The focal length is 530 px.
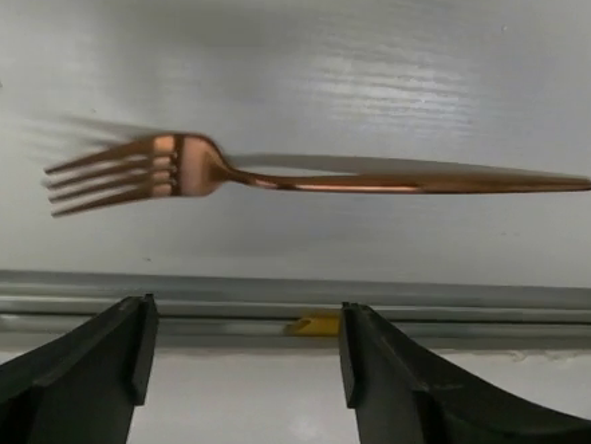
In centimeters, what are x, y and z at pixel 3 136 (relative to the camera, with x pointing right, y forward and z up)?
(-9.9, 17.4, 2.9)

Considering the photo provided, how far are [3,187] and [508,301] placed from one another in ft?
0.798

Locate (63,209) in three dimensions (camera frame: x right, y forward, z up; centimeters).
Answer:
(-8.9, 19.7, 0.5)

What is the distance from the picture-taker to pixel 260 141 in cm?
19.3

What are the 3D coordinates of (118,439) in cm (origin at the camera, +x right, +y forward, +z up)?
(-4.3, 12.2, -5.3)

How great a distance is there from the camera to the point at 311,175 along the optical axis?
20.6cm

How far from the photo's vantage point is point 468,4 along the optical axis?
0.174 meters

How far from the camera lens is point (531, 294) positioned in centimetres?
27.8

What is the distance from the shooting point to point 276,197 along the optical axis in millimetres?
210

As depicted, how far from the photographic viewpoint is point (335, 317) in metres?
0.267

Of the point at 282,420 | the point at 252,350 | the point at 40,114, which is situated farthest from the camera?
the point at 282,420

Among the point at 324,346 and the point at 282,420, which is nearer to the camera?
the point at 324,346

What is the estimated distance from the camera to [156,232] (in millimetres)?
211

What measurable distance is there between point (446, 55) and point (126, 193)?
0.407 feet

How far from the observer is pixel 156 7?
0.157 m

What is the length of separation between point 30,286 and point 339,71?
0.510ft

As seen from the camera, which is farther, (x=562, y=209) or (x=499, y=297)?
(x=499, y=297)

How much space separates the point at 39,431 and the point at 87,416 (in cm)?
2.2

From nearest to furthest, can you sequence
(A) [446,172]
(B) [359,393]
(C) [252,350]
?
(B) [359,393] < (A) [446,172] < (C) [252,350]

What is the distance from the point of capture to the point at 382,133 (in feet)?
0.654

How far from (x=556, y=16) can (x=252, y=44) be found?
10.1 cm

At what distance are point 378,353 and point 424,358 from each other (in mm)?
12

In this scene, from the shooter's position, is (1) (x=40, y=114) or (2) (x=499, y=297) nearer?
(1) (x=40, y=114)
